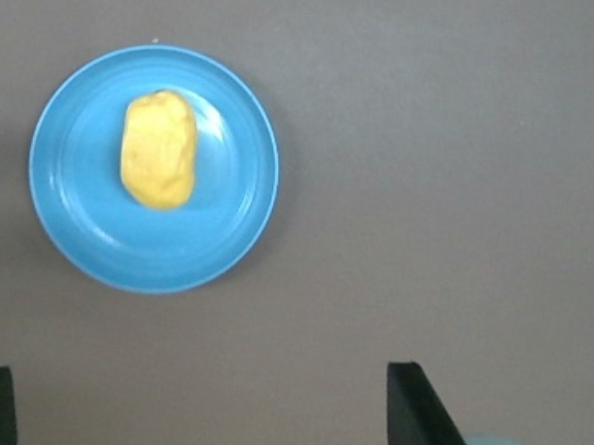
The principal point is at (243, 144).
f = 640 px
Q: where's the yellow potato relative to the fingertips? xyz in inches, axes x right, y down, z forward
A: (-2.0, -1.8, 11.9)
